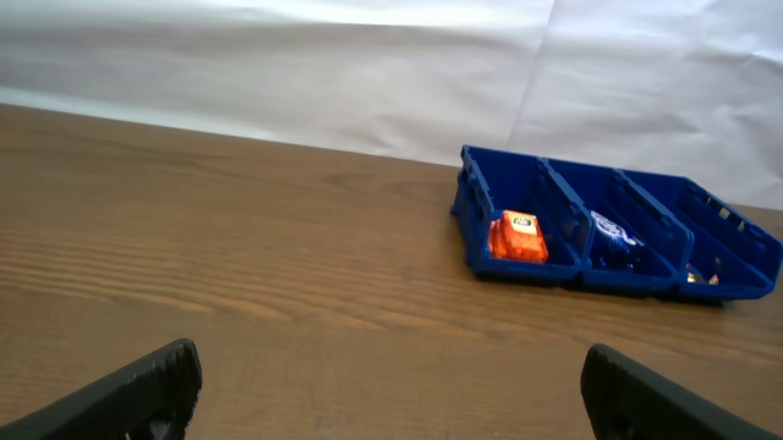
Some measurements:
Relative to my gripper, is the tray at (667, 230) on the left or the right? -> Right.
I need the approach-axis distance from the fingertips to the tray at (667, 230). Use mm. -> 293 mm.
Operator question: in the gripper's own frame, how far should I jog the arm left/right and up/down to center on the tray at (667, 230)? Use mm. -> 264 mm right, 109 mm down.
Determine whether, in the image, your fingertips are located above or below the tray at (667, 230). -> Below.
